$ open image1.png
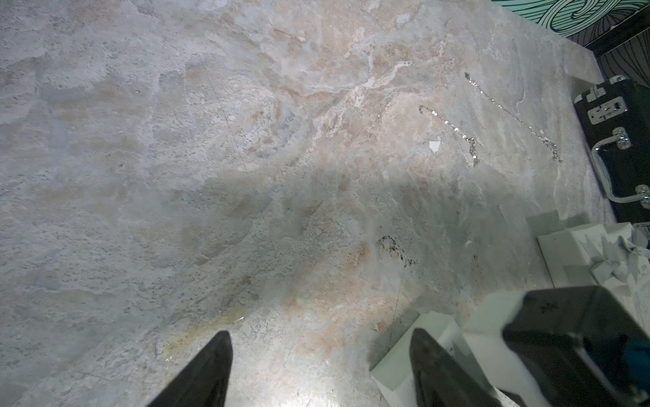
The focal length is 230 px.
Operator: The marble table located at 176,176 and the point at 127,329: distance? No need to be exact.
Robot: They're about 10 cm apart.
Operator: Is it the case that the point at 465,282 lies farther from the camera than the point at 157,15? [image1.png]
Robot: Yes.
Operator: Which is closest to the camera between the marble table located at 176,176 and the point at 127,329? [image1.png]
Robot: The point at 127,329 is closer.
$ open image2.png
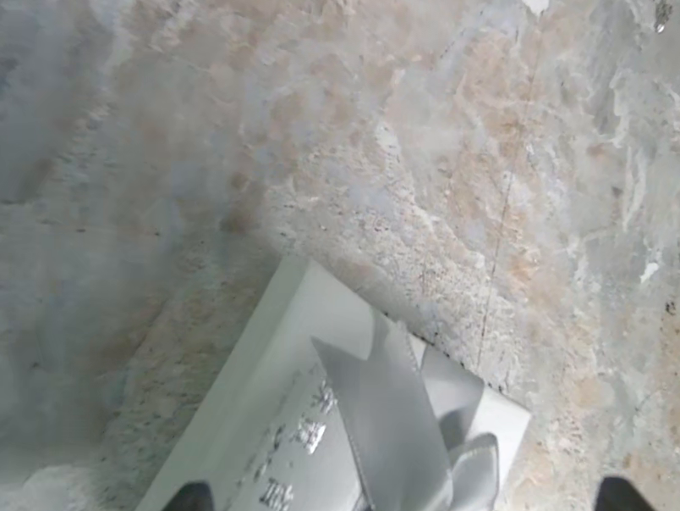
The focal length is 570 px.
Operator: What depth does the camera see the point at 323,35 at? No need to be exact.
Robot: I'd say 18 cm.
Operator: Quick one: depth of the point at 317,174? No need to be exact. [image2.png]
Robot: Looks like 17 cm.
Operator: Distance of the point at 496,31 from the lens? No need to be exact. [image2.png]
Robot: Maybe 20 cm.
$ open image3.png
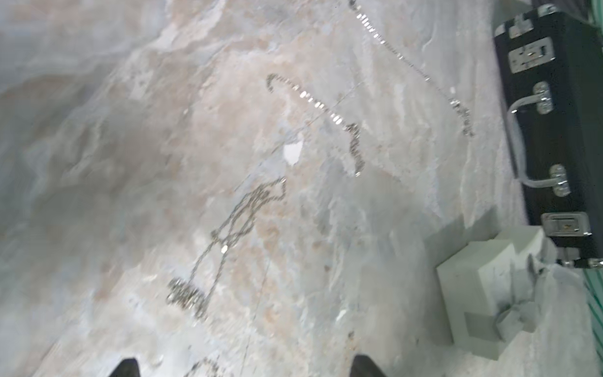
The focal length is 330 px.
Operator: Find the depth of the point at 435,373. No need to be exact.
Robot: About 31 cm.
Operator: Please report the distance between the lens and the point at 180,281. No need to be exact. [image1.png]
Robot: Roughly 16 cm.
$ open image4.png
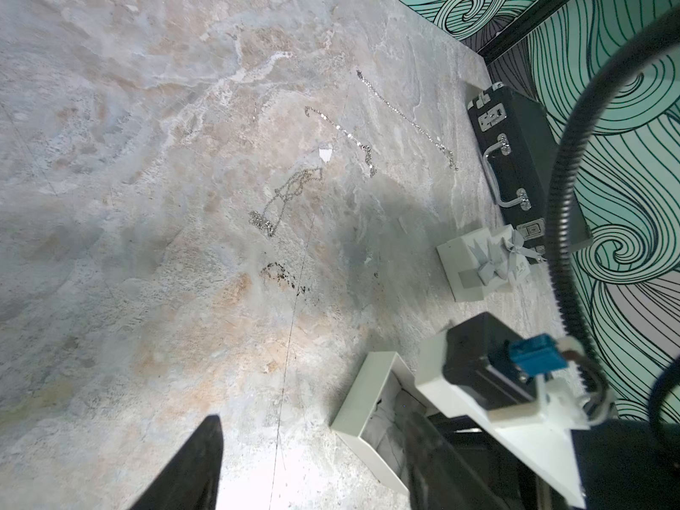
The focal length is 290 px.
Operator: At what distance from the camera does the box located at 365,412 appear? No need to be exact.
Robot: Around 22 cm.
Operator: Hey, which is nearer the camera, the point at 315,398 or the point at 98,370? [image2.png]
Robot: The point at 315,398 is the nearer one.
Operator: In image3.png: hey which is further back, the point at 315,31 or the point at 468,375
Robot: That's the point at 468,375.
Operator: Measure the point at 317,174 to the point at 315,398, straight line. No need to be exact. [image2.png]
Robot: Just about 7 cm.
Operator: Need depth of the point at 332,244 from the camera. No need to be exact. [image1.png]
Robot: It's 20 cm away.
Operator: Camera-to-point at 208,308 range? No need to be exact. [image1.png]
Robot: Depth: 16 cm.
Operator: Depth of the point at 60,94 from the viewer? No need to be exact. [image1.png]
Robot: Estimated at 16 cm.
